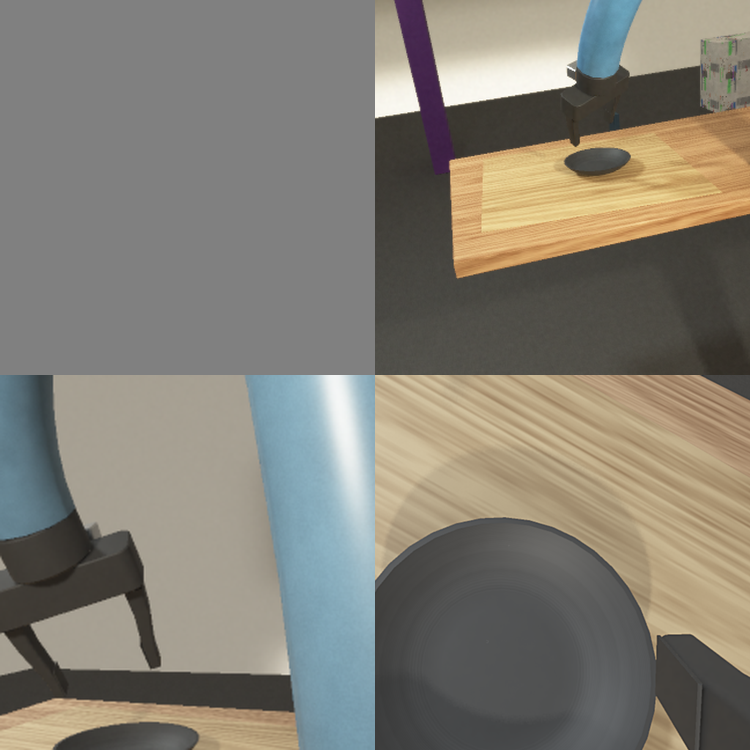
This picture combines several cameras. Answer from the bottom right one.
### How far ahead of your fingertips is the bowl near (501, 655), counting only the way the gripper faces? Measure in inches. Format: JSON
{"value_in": 3.2}

